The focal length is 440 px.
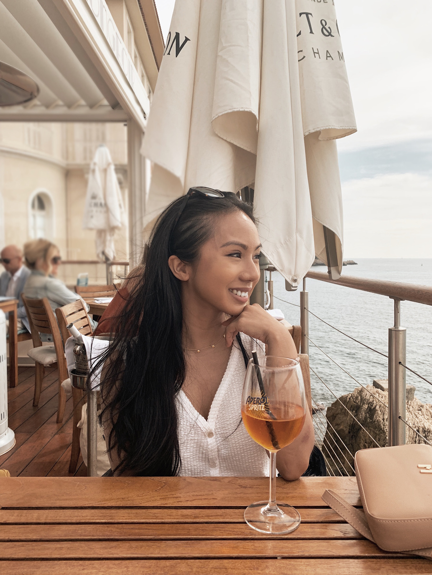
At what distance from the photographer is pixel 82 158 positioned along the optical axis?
5598 millimetres

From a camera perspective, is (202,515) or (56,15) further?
(56,15)

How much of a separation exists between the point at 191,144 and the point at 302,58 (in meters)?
0.43

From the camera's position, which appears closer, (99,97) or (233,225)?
(233,225)

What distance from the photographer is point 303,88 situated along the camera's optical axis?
1.37 meters

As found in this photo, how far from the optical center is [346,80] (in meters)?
1.37

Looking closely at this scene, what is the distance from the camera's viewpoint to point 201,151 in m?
1.38

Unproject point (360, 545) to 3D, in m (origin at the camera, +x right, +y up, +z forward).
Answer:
(0.19, -0.33, 0.57)

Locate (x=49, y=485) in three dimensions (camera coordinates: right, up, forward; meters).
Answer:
(-0.27, -0.33, 0.73)

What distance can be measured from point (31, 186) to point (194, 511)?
558 cm

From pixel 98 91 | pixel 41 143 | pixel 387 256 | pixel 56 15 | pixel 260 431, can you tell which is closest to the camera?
pixel 260 431

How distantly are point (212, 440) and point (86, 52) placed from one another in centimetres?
288

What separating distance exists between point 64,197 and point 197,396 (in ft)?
17.7

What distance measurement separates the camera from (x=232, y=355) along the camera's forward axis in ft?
3.51

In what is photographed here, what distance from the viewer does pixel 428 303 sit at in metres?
1.00

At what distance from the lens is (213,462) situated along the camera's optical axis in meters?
0.96

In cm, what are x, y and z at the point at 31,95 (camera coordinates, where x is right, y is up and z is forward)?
(-82, 85, 196)

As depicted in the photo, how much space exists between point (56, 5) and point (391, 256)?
2.17 m

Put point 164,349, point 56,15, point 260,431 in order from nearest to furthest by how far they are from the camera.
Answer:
point 260,431
point 164,349
point 56,15

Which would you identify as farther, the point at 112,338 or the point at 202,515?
the point at 112,338

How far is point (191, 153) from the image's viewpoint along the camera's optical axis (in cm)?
140

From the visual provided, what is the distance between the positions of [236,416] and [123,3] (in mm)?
4265

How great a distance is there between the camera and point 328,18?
1.39 meters
